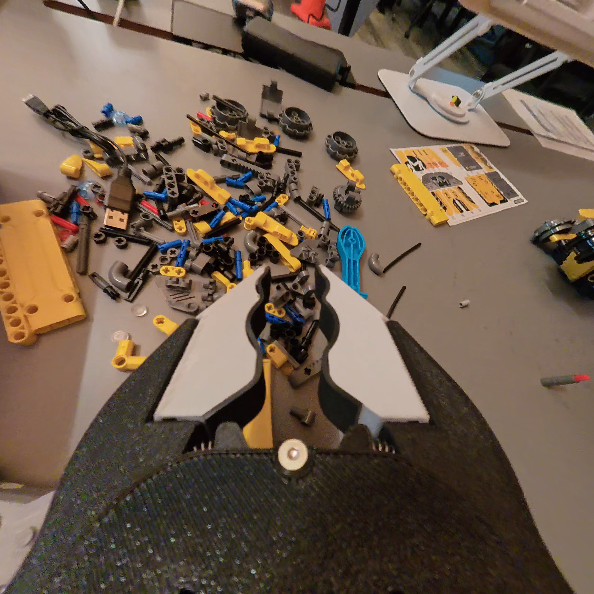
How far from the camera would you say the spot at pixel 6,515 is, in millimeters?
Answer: Estimated at 85mm.
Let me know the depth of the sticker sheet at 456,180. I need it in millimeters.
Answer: Roughly 338mm from the viewpoint.
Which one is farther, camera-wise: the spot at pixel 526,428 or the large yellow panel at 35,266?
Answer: It's the spot at pixel 526,428.
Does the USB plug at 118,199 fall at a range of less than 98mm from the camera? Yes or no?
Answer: No
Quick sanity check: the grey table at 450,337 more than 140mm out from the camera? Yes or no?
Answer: Yes
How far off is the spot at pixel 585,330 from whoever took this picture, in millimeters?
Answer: Approximately 272mm.
